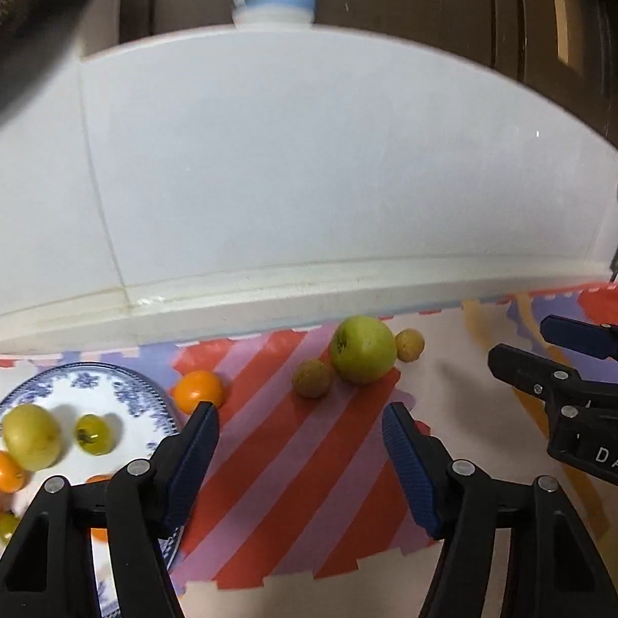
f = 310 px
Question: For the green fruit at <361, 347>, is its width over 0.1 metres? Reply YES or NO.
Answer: NO

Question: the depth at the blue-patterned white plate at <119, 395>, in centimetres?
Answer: about 20.7 centimetres

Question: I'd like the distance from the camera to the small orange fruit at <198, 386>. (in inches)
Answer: about 7.9 inches

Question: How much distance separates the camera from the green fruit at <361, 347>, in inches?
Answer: about 8.2 inches

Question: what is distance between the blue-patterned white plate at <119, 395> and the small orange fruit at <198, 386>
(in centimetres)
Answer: about 7.1 centimetres

